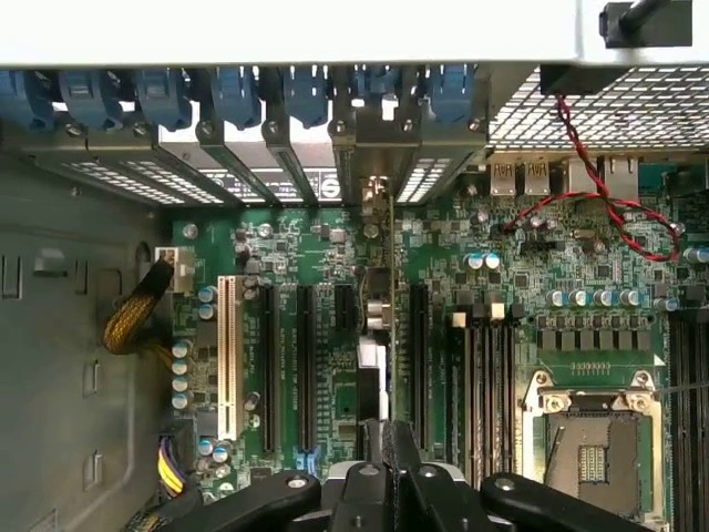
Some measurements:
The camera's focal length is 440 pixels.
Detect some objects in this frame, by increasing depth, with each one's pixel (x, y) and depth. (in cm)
- blue plastic clip: [451, 87], 11.7 cm
- blue plastic clip: [305, 88], 11.8 cm
- blue plastic clip: [162, 93], 11.9 cm
- blue plastic clip: [91, 98], 11.9 cm
- blue plastic clip: [236, 101], 11.9 cm
- blue plastic clip: [24, 101], 12.0 cm
- blue plastic clip: [380, 80], 12.6 cm
- black yellow cable bundle: [124, 334], 17.5 cm
- black yellow cable bundle: [171, 476], 20.2 cm
- blue plastic clip: [312, 459], 23.7 cm
- green motherboard: [540, 349], 24.0 cm

